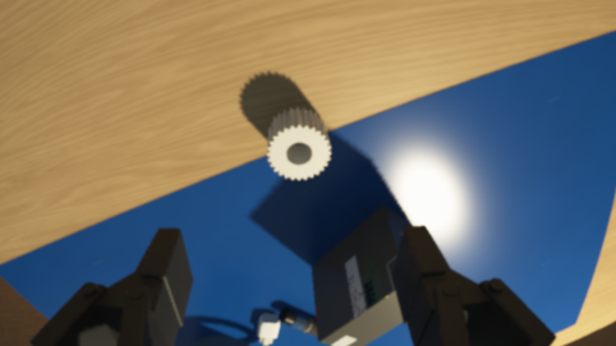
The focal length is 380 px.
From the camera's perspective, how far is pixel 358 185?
0.807ft

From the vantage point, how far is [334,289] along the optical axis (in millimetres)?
249

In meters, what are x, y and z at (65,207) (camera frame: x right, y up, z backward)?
(-0.181, -0.026, -0.241)

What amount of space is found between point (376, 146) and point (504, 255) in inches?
7.01

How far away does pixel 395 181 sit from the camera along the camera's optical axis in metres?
0.246

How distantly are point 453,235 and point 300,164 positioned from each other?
0.492 feet

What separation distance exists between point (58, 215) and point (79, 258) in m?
0.048

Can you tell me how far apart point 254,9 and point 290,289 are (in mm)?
219

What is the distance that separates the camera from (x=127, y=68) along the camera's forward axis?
189mm

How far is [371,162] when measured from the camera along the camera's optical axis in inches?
9.30

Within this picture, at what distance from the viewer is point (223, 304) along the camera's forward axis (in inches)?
12.23

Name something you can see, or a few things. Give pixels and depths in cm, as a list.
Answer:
- gear (298,153): 21.6 cm
- box (359,284): 23.1 cm
- marker (298,321): 31.0 cm
- plug (267,328): 31.5 cm

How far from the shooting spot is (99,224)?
251 millimetres

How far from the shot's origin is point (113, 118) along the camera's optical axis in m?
0.205

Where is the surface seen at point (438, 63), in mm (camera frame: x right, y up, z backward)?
(76, 63, -201)
